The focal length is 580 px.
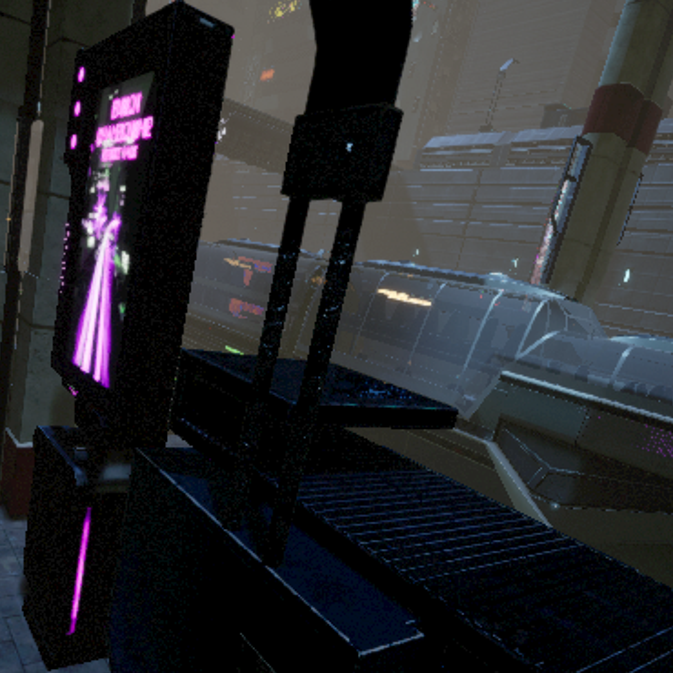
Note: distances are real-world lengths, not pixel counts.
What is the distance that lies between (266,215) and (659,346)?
40.7m

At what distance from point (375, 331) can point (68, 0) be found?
9.83m

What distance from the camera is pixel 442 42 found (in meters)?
55.7

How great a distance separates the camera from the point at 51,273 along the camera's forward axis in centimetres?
771

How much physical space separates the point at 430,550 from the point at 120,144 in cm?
459

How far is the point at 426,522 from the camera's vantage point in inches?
92.2

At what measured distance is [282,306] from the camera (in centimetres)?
196

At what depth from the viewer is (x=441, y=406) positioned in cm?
303

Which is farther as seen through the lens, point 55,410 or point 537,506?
point 537,506

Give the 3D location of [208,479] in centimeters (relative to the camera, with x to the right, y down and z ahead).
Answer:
(-58, 64, 247)

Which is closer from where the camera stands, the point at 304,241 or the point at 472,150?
the point at 472,150

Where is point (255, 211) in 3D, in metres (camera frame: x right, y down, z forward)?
(-7.17, -10.11, 50.36)

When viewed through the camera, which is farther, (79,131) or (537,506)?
(537,506)

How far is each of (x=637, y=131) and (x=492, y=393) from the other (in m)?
8.69

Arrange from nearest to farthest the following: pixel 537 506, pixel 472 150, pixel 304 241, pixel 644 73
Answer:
pixel 537 506 → pixel 644 73 → pixel 472 150 → pixel 304 241

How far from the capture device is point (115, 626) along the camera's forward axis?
2.62 meters

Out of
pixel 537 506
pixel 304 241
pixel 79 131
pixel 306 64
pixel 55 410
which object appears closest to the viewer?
pixel 79 131

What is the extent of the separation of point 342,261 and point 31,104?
765 centimetres

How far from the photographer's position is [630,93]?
1601 centimetres

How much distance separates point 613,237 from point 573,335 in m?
2.71

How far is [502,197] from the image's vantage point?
3361 cm

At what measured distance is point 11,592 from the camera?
20.4ft

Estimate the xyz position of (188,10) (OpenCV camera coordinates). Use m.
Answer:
(-1.11, -2.31, 4.45)
